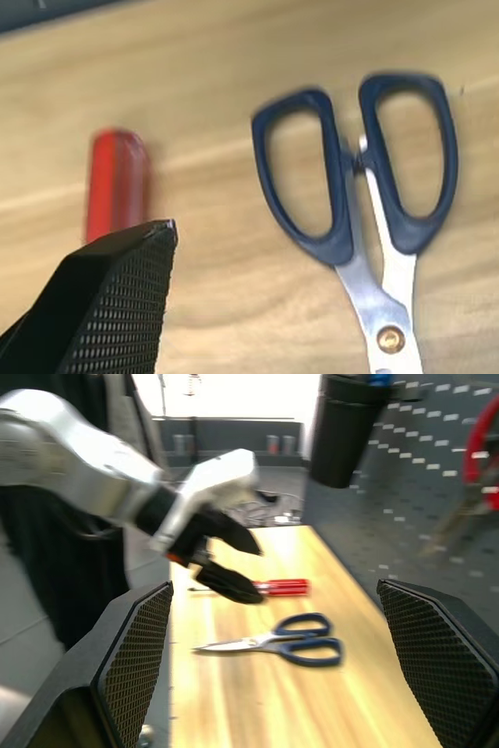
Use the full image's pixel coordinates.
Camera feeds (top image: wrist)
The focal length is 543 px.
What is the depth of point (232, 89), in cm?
24.6
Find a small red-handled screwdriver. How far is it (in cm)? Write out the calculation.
Location: (115, 180)
Edges: (89, 184), (152, 188)
Apparent size = sqrt((152 - 89)^2 + (188 - 184)^2) = 63 px
Physical size: about 2.6 cm
Depth = focal length * physical size / apparent size = 543 * 2.6 / 63 = 22.4 cm
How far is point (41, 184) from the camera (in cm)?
24.2
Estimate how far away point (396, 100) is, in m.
0.232
